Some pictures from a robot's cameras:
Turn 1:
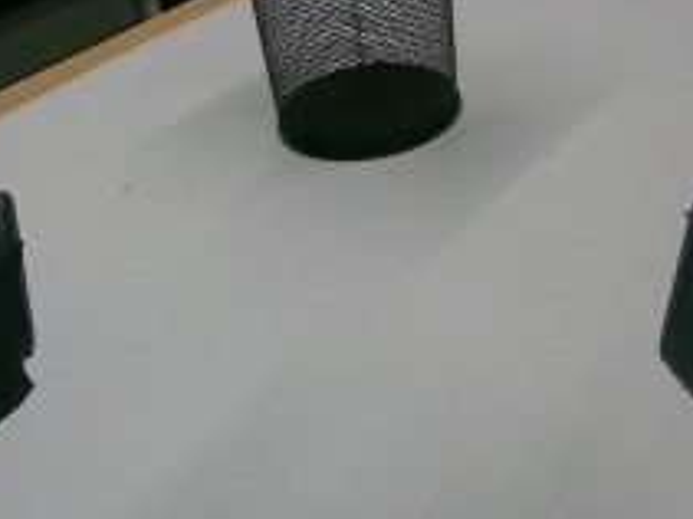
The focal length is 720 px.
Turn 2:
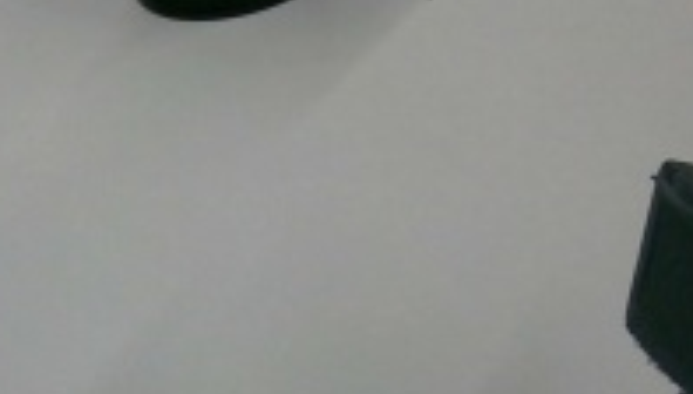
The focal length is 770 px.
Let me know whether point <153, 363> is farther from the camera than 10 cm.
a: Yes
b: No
a
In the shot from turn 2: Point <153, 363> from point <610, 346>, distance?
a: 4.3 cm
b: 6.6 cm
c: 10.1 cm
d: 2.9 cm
c
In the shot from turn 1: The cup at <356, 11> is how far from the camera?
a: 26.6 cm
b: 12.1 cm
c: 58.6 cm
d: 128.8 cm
a
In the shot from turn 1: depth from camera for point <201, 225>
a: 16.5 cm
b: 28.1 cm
b
